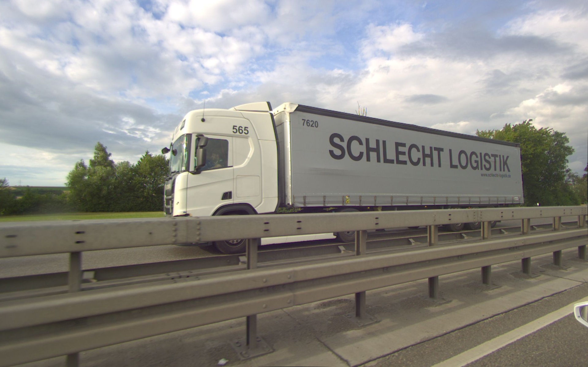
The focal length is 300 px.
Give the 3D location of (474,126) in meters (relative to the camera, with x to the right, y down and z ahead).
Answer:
(21.17, -6.75, 35.81)

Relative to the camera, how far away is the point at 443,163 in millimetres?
12101

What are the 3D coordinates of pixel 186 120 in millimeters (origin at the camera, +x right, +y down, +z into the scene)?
(-2664, -1528, 7337)

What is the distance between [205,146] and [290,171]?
7.82 ft

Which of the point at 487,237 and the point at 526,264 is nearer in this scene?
the point at 487,237

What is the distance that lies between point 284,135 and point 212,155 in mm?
2177

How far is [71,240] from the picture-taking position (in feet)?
32.9

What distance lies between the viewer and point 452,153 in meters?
12.5

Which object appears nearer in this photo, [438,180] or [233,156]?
[233,156]

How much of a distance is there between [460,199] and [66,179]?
7153 centimetres

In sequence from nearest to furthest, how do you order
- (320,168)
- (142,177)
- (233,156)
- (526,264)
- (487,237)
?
1. (487,237)
2. (526,264)
3. (233,156)
4. (320,168)
5. (142,177)

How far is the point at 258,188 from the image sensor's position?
7.95 m

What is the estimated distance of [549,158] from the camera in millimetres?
40405

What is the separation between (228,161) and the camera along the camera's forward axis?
25.1 feet

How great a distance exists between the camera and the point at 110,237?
10.7 m

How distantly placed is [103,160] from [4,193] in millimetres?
17745

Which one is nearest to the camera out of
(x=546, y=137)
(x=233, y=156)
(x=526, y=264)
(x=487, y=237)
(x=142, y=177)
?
(x=487, y=237)

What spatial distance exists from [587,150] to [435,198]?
7538 centimetres

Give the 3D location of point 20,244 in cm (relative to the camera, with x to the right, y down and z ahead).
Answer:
(-845, 175, 926)

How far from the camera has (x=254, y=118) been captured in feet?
26.5

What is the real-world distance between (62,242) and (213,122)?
680 cm

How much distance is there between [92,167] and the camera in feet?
213

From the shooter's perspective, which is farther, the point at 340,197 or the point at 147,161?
the point at 147,161
